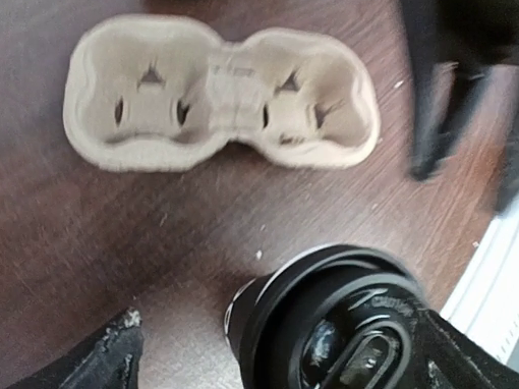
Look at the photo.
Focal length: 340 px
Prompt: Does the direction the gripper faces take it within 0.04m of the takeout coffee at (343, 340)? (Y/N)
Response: Y

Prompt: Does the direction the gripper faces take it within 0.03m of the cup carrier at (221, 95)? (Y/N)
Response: N

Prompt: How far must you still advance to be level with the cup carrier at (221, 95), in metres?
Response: 0.14m

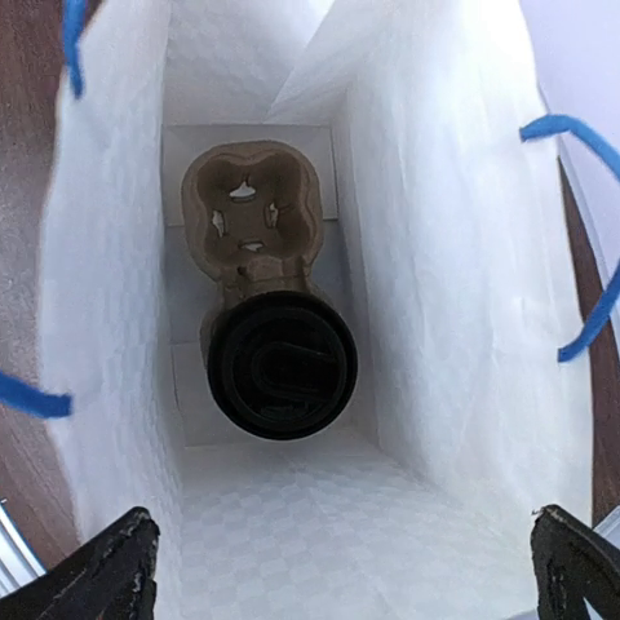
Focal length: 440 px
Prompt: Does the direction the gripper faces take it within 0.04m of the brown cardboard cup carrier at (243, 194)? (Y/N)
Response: N

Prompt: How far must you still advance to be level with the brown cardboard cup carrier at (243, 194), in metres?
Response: 0.30m

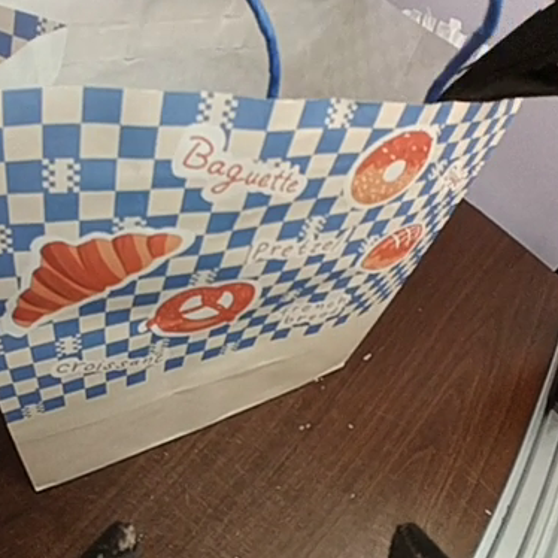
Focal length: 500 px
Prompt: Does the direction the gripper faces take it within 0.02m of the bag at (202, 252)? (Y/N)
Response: N

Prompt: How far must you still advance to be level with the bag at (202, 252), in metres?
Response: 0.12m

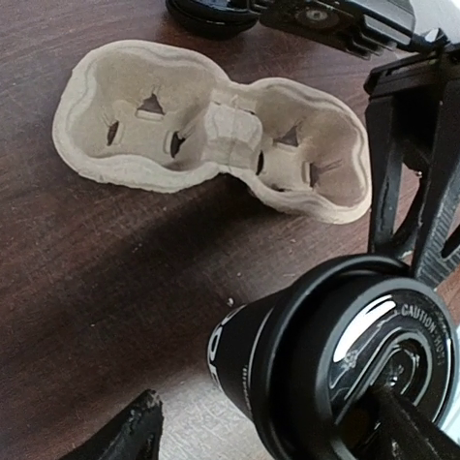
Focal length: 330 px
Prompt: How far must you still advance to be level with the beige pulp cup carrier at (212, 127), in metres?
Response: 0.13m

